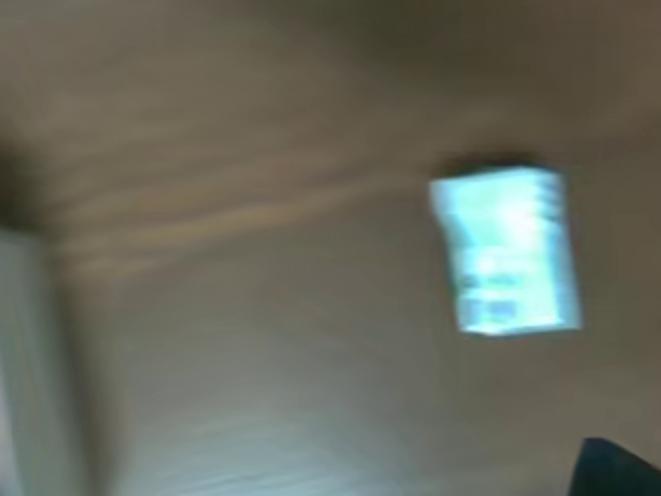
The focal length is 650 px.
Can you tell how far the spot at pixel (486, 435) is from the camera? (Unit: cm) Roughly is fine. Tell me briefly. 38 centimeters or so.
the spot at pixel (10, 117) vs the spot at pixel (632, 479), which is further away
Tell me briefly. The spot at pixel (10, 117) is deeper.
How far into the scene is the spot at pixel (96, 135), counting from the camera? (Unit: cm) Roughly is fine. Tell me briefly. It's about 40 centimeters away.
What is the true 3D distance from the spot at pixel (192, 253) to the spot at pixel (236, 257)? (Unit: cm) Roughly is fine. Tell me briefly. approx 3 centimeters
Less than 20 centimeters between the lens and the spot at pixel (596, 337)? no
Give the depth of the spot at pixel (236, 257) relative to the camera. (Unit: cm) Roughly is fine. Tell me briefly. Depth: 39 centimeters.
